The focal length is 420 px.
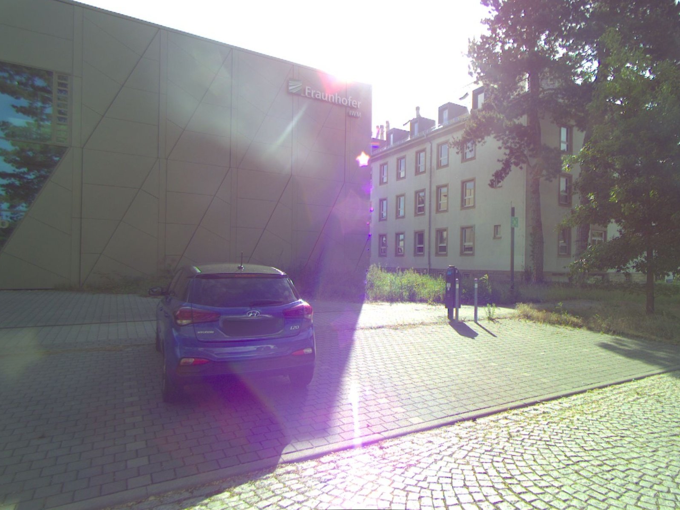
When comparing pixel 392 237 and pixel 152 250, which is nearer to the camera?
pixel 152 250

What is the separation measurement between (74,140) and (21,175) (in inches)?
1043

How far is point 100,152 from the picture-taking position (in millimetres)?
15980

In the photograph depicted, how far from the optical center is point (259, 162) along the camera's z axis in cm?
1871

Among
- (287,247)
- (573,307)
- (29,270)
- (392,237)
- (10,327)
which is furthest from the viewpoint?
(392,237)

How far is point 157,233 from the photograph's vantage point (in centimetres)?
1683

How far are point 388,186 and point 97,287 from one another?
29.9 meters

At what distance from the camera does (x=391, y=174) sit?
1586 inches

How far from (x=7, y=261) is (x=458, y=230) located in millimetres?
26635

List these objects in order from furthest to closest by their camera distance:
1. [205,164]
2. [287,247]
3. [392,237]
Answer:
[392,237], [287,247], [205,164]

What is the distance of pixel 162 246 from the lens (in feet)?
55.6

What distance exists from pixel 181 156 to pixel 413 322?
12.1m

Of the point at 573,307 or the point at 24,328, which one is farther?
the point at 573,307

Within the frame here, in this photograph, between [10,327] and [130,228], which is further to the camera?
[130,228]

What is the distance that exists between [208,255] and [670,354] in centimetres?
1559

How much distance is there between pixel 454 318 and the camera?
10.6 meters

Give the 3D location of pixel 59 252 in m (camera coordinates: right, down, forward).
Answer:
(-9.81, -0.09, 15.42)

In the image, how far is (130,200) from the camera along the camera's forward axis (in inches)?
647

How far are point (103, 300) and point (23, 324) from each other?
3.46 m

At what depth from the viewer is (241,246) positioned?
18.3m

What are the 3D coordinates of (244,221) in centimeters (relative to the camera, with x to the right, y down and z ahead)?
(-411, -138, 1842)

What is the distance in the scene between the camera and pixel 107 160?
52.8 ft

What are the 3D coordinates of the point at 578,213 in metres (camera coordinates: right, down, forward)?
(7.20, -1.21, 12.17)
